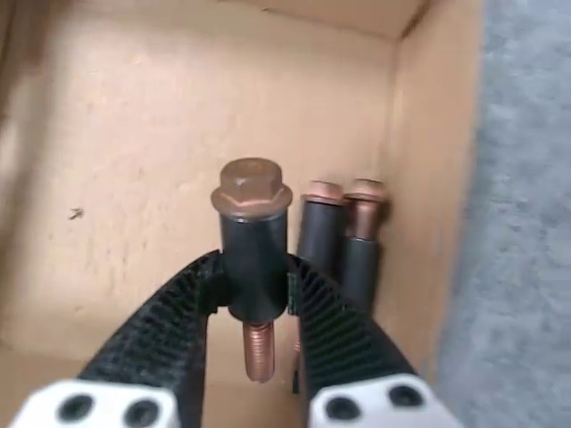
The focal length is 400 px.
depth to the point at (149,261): 18.4 centimetres
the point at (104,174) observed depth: 18.6 centimetres
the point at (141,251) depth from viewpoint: 18.4 centimetres
